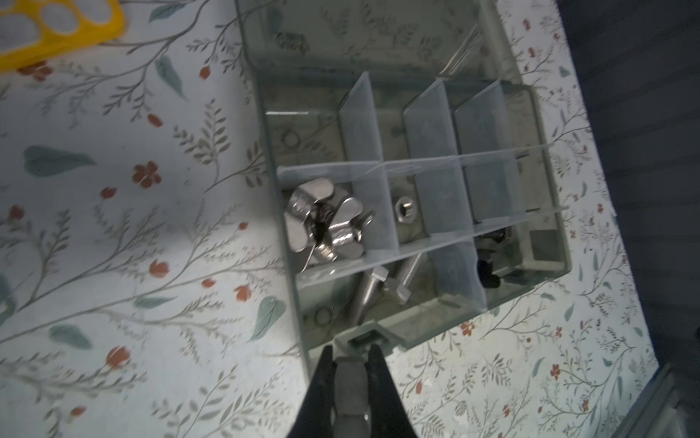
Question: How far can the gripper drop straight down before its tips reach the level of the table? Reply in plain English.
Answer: I'd estimate 0.113 meters.

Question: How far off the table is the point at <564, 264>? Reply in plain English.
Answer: Its height is 0.044 meters.

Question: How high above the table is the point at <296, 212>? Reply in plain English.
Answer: It's 0.039 meters up.

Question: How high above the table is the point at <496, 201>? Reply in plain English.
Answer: Its height is 0.031 meters.

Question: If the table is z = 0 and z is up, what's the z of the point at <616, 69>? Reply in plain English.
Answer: It's 0.030 meters up.

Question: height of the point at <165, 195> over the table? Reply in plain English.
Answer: Its height is 0.000 meters.

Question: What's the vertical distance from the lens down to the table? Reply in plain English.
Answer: The camera is at 0.205 meters.

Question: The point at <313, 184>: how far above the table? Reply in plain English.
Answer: Its height is 0.035 meters.

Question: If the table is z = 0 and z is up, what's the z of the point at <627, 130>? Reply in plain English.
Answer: Its height is 0.025 meters.

